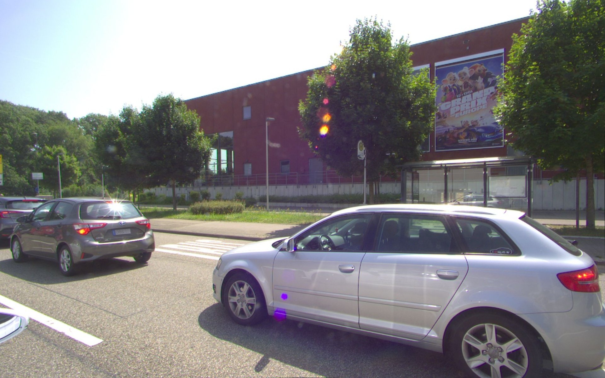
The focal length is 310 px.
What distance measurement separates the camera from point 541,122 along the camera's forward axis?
31.3ft

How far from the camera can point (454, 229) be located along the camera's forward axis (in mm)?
2685

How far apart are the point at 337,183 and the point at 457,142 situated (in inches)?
367

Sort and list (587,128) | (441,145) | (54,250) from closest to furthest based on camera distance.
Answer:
1. (54,250)
2. (587,128)
3. (441,145)

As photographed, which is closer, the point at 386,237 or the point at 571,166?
the point at 386,237

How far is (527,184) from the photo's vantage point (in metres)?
11.3

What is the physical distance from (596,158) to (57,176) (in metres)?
51.1

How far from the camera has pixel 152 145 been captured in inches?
814

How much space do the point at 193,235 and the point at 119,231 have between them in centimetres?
643

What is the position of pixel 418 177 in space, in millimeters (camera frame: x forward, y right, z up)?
(23915, 8966, 1252)

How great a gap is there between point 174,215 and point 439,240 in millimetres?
17931

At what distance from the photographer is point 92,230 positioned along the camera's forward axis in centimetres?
603

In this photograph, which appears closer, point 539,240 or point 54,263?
point 539,240

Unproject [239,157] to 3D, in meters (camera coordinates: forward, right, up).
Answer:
(33.61, -6.90, 3.88)

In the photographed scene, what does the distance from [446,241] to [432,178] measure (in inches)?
859

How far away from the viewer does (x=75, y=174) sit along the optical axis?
136 feet

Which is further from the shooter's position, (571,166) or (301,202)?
(301,202)

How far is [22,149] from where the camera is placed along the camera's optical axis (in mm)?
71666

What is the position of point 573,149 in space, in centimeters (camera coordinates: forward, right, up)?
(931, 815, 131)

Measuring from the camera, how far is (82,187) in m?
69.4

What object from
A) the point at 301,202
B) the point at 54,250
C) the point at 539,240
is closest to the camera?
the point at 539,240

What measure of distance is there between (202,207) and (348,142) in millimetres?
10922

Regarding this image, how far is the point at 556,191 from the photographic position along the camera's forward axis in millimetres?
18272
